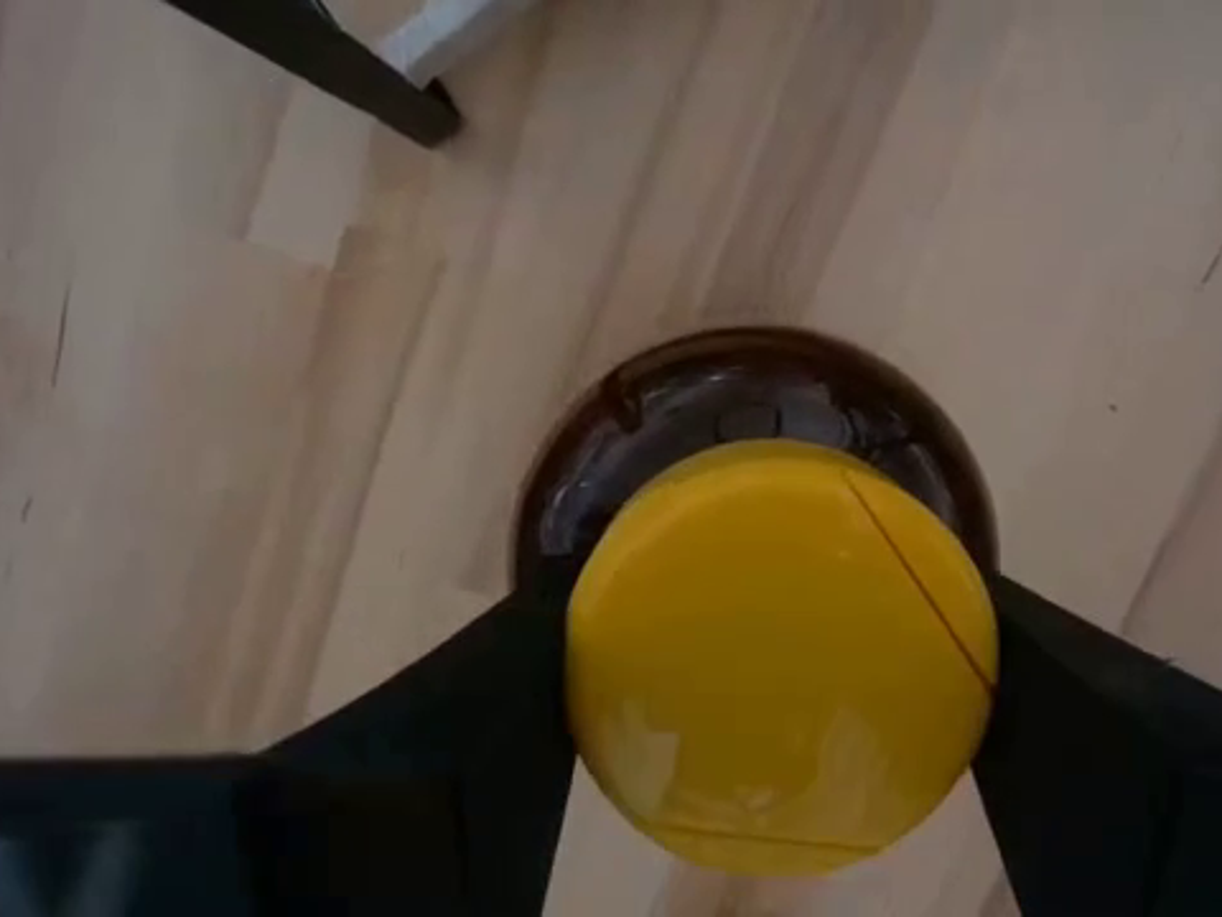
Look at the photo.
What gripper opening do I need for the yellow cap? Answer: 4.3 cm
